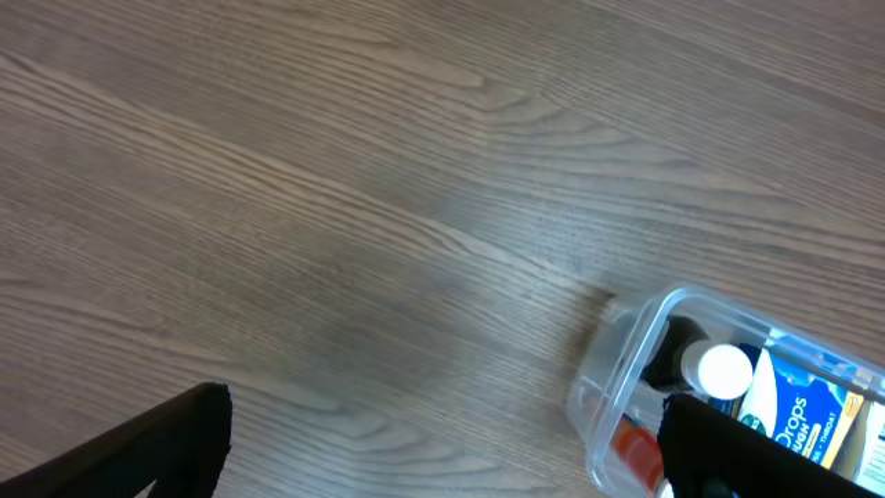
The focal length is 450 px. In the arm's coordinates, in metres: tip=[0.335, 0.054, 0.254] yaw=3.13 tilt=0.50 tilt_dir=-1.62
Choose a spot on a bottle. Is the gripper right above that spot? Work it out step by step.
Bottle: pixel (699, 364)
Spot straight below the gripper: (435, 307)
Gap right in the picture ~ 0.141 m
Gap up in the picture ~ -0.020 m
Picture right, in the arm's axes = (cos(yaw), sin(yaw)) = (cos(3.13), sin(3.13)) = (-1.000, 0.012)
Picture up, in the arm's axes = (-sin(yaw), cos(yaw)) = (-0.012, -1.000)
Move = gap right * picture right + gap up * picture up = 0.141 * (-1.000, 0.012) + (-0.020) * (-0.012, -1.000) = (-0.141, 0.022) m
New position = tip + move = (0.335, 0.054) + (-0.141, 0.022) = (0.194, 0.076) m
Length of the move = sqrt((-0.141)**2 + 0.022**2) = 0.143 m
Lined up (within 0.02 m)? 0.143 >= 0.02, so no
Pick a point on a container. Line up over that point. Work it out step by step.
Container: pixel (610, 394)
Spot straight below the gripper: (435, 307)
Gap right in the picture ~ 0.104 m
Gap up in the picture ~ -0.044 m
Picture right, in the arm's axes = (cos(yaw), sin(yaw)) = (cos(3.13), sin(3.13)) = (-1.000, 0.012)
Picture up, in the arm's axes = (-sin(yaw), cos(yaw)) = (-0.012, -1.000)
Move = gap right * picture right + gap up * picture up = 0.104 * (-1.000, 0.012) + (-0.044) * (-0.012, -1.000) = (-0.103, 0.045) m
New position = tip + move = (0.335, 0.054) + (-0.103, 0.045) = (0.232, 0.099) m
Length of the move = sqrt((-0.103)**2 + 0.045**2) = 0.112 m
Already lined up (within 0.02 m)? 0.112 >= 0.02, so no
